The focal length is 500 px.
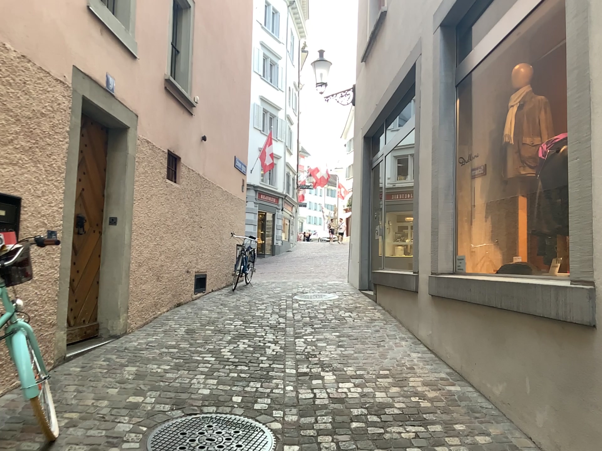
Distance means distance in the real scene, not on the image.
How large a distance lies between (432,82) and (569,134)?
7.87 feet

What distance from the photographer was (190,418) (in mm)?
2992

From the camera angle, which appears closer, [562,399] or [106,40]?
[562,399]

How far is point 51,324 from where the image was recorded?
3.77 m

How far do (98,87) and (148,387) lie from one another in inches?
108

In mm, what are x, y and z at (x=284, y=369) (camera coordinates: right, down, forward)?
(-94, 1164, 4078)

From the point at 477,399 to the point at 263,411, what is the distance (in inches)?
56.0

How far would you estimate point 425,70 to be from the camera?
478cm

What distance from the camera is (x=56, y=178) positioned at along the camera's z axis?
12.4 ft

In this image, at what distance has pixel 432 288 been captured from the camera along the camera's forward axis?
4504mm

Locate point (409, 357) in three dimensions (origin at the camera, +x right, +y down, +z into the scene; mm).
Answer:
(982, 1143, 4359)

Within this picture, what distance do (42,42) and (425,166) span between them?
3318mm

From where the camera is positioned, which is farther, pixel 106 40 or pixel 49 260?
pixel 106 40

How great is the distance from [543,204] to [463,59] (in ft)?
5.44

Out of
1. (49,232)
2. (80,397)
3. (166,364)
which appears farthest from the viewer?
(166,364)

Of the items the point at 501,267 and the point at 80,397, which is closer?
the point at 80,397

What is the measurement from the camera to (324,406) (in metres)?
3.27

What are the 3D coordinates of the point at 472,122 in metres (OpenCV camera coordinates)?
(1.62, -0.95, 4.61)

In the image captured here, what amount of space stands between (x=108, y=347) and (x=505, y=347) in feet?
10.8

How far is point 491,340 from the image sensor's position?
130 inches

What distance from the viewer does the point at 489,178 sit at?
15.1 ft

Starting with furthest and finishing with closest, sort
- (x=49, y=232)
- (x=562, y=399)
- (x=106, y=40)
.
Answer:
(x=106, y=40) > (x=49, y=232) > (x=562, y=399)

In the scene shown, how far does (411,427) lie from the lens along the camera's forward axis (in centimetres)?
294
